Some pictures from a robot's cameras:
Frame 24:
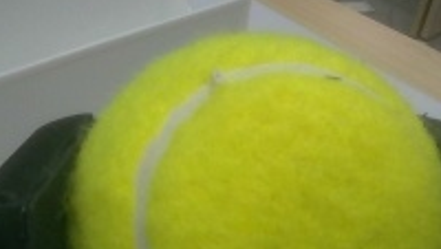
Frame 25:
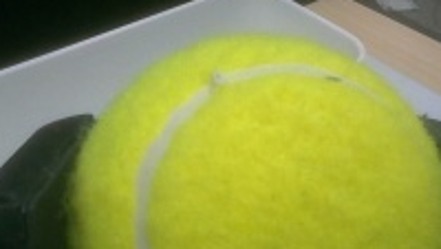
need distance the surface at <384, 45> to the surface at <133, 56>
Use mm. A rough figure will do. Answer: 284 millimeters.
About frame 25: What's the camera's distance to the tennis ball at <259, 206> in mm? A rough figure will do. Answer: 56 millimeters.
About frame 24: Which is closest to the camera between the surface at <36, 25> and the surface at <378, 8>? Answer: The surface at <36, 25>.
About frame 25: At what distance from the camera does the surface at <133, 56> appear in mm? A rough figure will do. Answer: 259 millimeters.
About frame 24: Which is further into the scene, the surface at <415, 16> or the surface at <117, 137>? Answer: The surface at <415, 16>.
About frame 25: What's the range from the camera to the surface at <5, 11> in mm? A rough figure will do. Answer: 1103 millimeters.
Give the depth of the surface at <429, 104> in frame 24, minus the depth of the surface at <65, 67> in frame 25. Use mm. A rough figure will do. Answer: 104 millimeters.
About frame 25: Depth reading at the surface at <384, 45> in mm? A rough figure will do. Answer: 455 millimeters.
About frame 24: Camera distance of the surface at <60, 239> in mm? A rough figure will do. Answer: 75 millimeters.
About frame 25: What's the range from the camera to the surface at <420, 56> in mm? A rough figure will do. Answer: 443 millimeters.
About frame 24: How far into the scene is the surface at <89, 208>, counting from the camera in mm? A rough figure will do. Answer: 71 millimeters.
